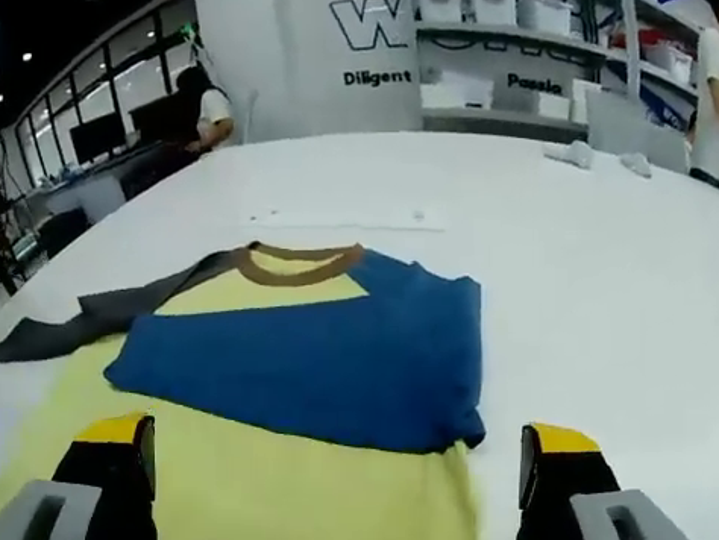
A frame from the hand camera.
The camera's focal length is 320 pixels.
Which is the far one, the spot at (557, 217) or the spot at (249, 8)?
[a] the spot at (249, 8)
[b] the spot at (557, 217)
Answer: a
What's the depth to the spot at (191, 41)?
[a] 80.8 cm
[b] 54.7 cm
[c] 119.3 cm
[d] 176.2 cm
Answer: d
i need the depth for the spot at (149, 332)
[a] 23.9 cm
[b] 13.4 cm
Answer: a
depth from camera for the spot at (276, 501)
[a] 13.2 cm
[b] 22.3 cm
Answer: a
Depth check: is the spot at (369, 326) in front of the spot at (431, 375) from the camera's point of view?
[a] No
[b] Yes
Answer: a
